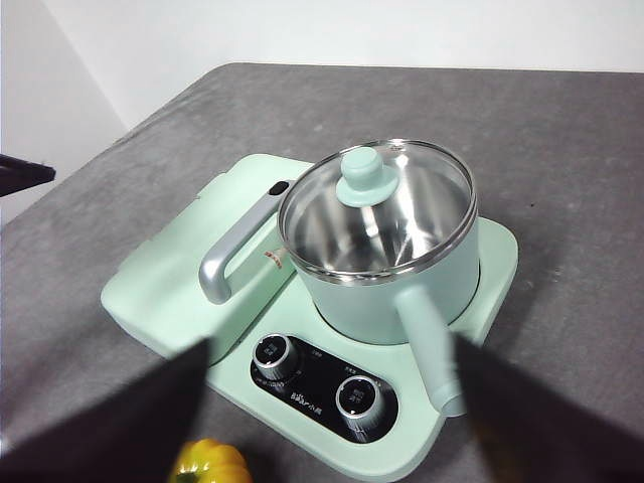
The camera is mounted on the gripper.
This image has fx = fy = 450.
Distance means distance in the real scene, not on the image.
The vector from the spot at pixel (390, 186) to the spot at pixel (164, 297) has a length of 241 mm.
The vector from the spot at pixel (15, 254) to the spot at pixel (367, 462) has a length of 678 mm.
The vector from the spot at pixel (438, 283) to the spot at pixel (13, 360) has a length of 531 mm.
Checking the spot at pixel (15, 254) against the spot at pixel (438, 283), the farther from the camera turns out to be the spot at pixel (15, 254).
